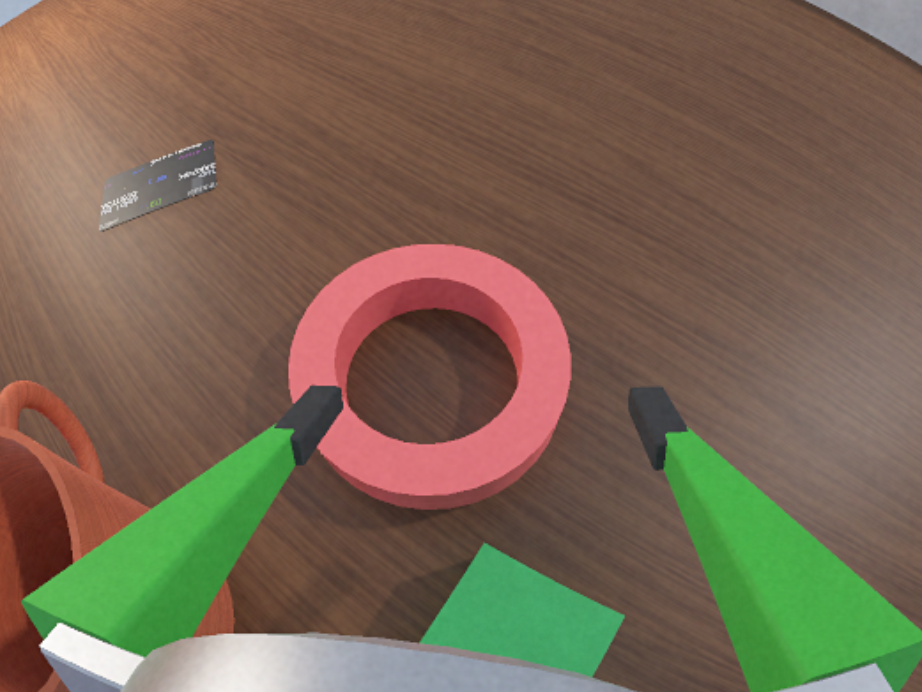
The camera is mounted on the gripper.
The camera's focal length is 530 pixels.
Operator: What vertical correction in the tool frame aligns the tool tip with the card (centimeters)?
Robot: Up: 6.0 cm
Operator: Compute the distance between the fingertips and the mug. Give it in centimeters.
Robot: 19.0 cm
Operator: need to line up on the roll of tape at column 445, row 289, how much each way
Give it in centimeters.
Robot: Left: 2.4 cm and up: 0.6 cm
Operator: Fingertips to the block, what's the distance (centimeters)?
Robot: 7.7 cm
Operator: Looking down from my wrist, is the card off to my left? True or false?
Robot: True
